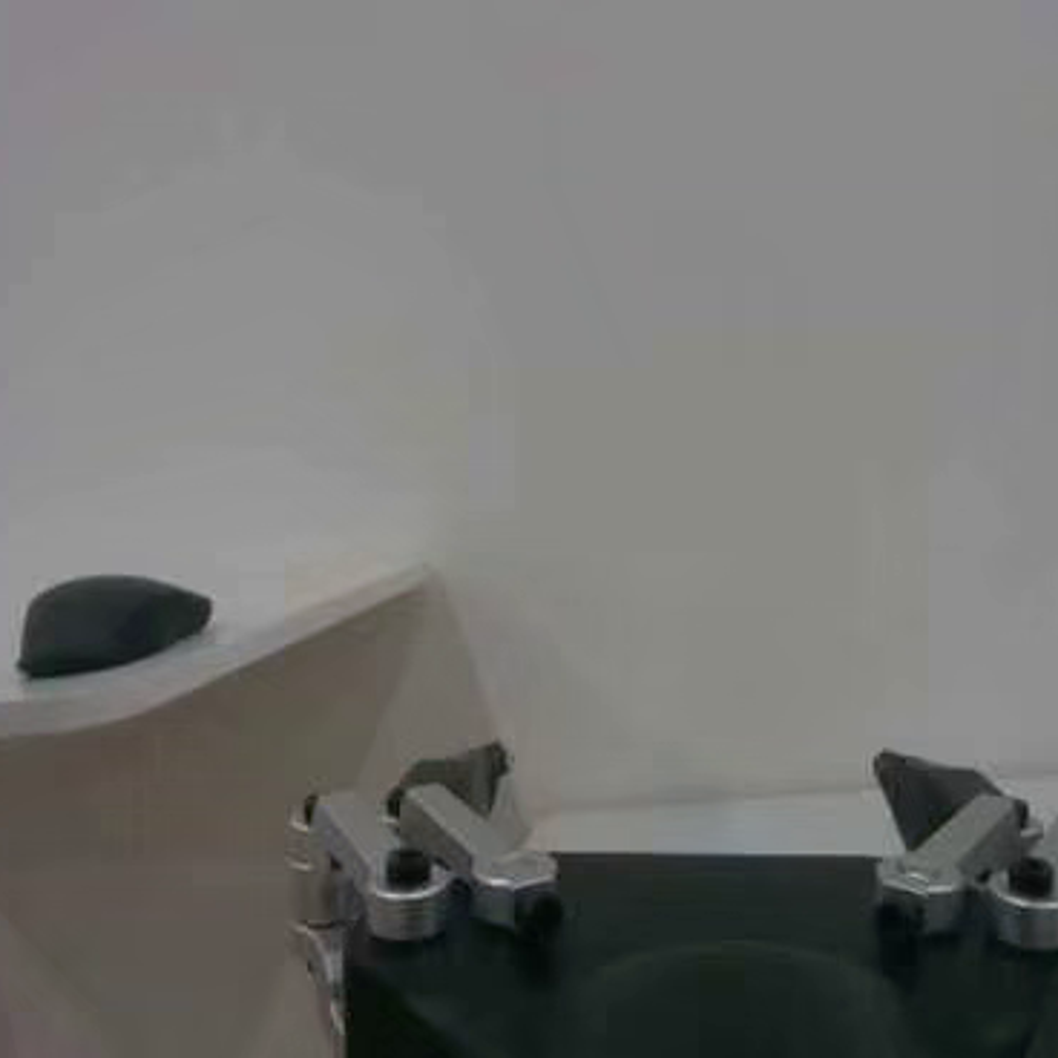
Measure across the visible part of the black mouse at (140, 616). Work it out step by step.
Actual size ~ 9.0 cm
Edges: (25, 633), (210, 607)
Size in pixels = sqrt((210 - 25)**2 + (633 - 607)**2) = 187 px
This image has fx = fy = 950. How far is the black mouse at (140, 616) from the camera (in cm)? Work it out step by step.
Distance = focal length * actual size / size in pixels = 950 * 9.0 / 187 = 45.7 cm
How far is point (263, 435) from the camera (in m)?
0.733
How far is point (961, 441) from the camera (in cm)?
65.0
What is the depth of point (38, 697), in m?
0.419
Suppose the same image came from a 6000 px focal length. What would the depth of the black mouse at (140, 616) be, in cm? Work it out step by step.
Distance = focal length * actual size / size in pixels = 6000 * 9.0 / 187 = 288.8 cm
